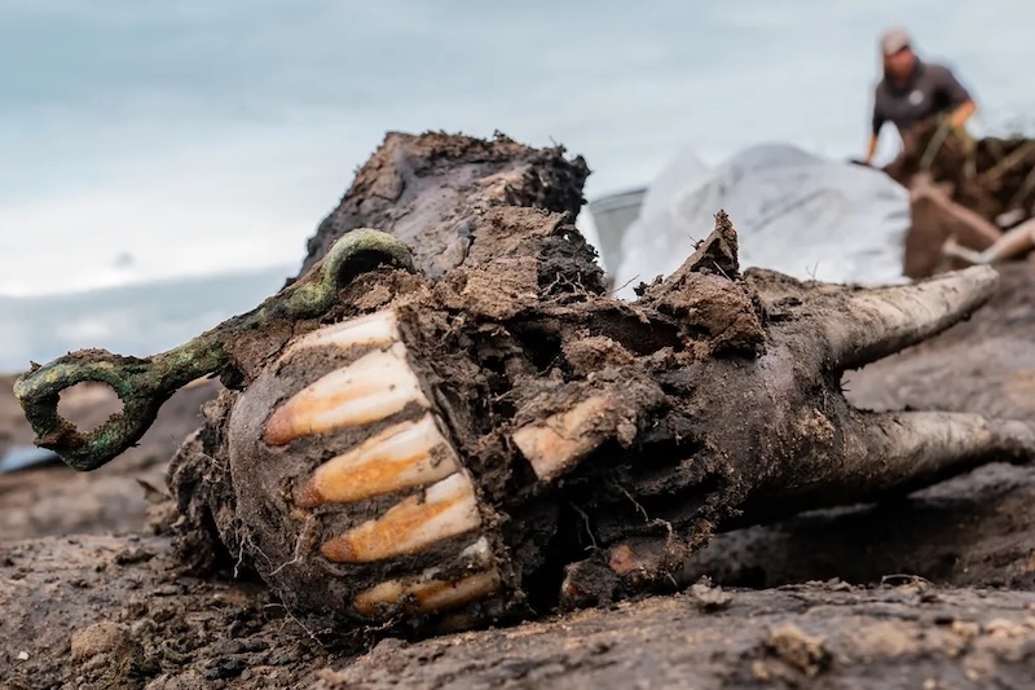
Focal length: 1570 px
please estimate depth for the white plastic bag at pixel [773, 216] Answer: about 4.07 m
